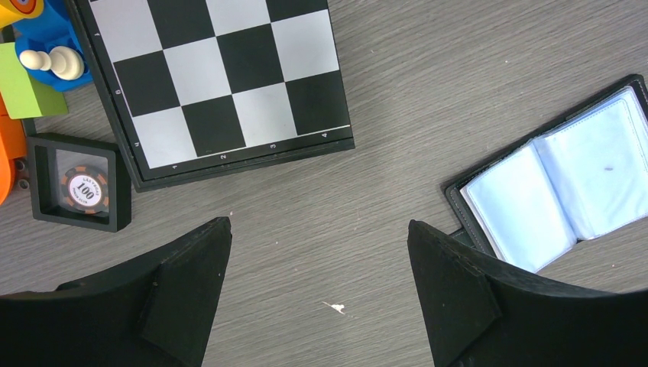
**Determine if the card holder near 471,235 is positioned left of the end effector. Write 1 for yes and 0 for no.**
0

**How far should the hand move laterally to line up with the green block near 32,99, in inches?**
About 8.1 inches to the left, I think.

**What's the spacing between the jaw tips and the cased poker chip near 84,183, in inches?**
About 8.9 inches straight-line.

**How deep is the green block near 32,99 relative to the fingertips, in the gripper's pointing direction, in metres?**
Close to 0.116 metres.

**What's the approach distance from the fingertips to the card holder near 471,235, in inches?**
Around 2.2 inches forward.

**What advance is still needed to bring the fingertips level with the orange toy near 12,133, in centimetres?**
10.7 centimetres or so.

